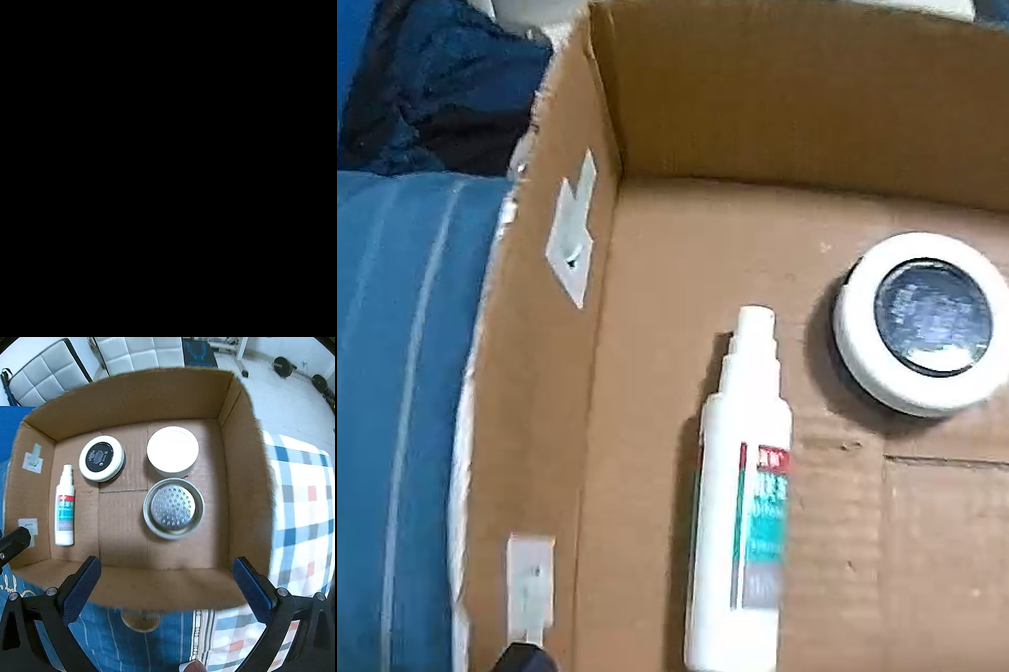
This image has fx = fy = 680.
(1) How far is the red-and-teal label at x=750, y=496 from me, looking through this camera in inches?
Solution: 9.1 in
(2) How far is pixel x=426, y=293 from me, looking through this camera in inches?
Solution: 11.8 in
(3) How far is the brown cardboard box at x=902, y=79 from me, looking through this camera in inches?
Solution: 9.1 in
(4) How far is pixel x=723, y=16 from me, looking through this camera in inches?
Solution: 8.5 in
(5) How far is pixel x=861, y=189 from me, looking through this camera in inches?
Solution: 11.8 in
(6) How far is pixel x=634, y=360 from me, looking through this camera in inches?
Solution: 11.2 in
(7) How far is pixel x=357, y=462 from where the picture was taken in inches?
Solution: 10.9 in
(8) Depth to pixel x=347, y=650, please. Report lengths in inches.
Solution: 9.9 in
